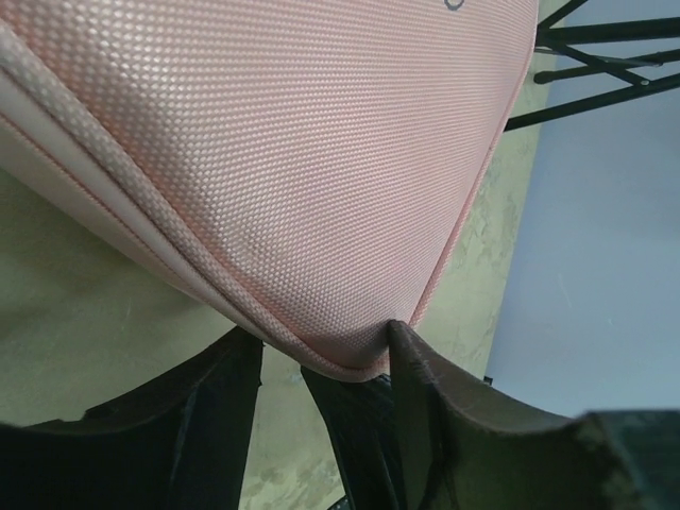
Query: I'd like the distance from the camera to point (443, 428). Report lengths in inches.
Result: 3
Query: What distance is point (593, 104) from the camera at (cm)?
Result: 40
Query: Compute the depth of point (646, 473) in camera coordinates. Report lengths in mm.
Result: 30
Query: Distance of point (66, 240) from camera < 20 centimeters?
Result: yes
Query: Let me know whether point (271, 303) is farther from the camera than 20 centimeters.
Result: no
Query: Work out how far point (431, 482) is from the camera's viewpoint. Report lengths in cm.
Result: 7
